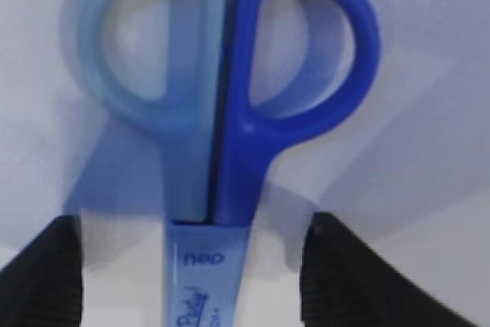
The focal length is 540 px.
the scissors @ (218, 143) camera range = 10 centimeters
